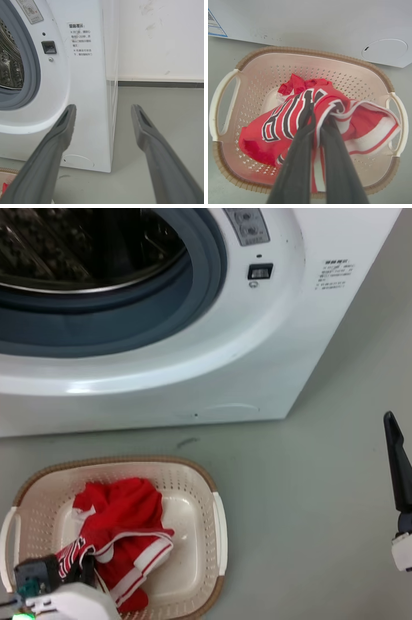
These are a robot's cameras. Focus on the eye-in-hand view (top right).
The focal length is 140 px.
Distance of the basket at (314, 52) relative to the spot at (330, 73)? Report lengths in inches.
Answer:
It's about 2.6 inches.
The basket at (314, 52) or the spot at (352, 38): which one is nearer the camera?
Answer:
The basket at (314, 52).
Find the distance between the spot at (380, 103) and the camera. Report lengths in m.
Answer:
Looks like 0.281 metres.
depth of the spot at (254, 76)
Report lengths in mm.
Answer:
Close to 288 millimetres.
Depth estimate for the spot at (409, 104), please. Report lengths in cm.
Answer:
Close to 42.3 centimetres.
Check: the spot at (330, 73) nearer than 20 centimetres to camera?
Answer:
No
